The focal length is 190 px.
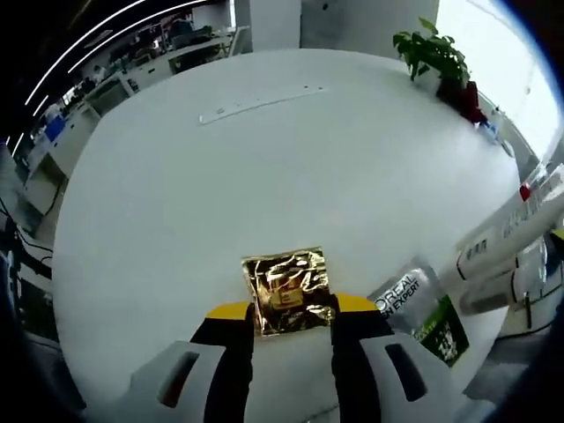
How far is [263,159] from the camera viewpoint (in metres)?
0.227

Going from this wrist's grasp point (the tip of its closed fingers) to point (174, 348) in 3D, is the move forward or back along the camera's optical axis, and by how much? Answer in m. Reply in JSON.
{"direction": "back", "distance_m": 0.075}

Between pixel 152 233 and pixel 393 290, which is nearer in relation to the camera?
pixel 393 290

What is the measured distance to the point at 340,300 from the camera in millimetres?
90

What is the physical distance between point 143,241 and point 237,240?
0.390 feet

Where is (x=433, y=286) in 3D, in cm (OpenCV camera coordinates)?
(15.4, 7.9, 13.8)

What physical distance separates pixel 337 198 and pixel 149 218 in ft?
0.735

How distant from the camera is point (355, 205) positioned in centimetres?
19.2

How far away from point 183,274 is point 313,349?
13.5 cm

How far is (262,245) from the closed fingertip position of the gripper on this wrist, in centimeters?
5.3

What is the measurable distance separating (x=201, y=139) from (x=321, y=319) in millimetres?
281

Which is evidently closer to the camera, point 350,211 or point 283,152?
point 350,211

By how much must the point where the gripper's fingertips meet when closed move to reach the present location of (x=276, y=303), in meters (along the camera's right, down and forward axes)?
(-0.004, 0.013, -0.008)

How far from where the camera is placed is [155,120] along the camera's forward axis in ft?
1.018

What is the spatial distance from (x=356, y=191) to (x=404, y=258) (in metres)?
0.092

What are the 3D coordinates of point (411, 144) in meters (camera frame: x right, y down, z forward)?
(0.219, -0.116, 0.258)

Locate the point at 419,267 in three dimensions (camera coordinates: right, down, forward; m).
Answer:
(0.139, 0.059, 0.152)

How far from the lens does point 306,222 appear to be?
0.596 feet

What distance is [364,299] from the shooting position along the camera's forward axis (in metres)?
0.087

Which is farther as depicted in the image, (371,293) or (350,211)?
(350,211)

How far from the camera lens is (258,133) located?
0.841ft

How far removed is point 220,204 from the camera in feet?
0.633

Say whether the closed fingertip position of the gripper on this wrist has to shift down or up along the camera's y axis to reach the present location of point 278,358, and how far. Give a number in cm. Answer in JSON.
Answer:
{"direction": "down", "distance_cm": 6.9}

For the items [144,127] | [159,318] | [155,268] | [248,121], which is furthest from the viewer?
[144,127]

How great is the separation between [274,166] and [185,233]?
127 mm

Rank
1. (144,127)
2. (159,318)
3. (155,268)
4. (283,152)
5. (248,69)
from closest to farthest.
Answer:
(159,318), (155,268), (283,152), (144,127), (248,69)

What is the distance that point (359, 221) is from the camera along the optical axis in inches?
7.18
